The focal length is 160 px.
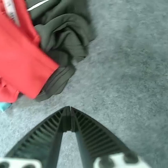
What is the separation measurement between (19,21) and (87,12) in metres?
0.10

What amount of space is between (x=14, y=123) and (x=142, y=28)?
9.51 inches

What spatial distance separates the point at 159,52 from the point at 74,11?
5.30 inches

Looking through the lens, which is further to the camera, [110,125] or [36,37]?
[110,125]

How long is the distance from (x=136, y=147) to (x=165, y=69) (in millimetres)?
129

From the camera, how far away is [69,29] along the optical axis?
0.666 ft

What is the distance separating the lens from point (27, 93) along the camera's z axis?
0.20 meters

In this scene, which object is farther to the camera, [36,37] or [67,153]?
[67,153]

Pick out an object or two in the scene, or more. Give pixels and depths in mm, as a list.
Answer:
- dark olive shirt [62, 34]: 203 mm
- red shirt [10, 55]: 174 mm

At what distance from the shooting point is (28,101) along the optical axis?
0.25m

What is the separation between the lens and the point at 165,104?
249 millimetres

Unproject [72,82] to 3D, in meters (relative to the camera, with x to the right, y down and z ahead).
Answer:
(-0.017, -0.003, 0.242)

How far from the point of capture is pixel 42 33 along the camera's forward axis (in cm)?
18.7

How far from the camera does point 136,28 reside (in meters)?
0.23

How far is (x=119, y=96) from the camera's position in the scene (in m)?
0.25

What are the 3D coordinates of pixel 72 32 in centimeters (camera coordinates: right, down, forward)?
(-1.5, -6.5, 20.3)

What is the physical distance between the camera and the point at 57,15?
197 mm
